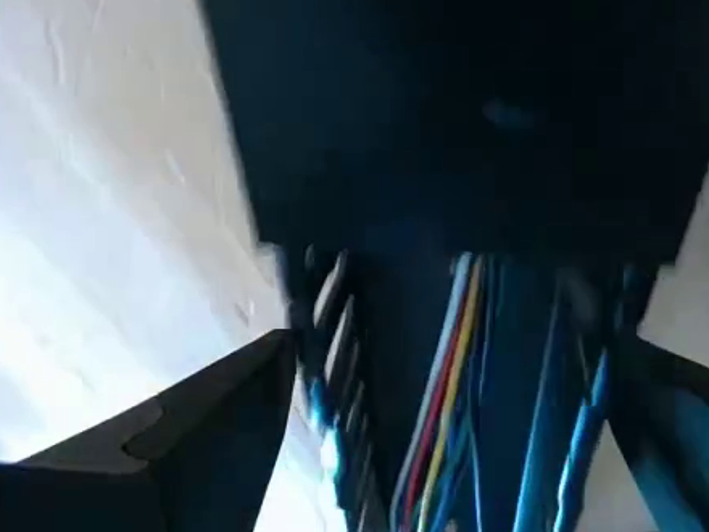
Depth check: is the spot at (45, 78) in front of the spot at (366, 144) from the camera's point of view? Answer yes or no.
No.
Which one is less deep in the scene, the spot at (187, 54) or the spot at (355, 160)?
spot at (355, 160)
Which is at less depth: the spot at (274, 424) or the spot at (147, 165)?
spot at (274, 424)
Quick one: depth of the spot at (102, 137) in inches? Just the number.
4.9
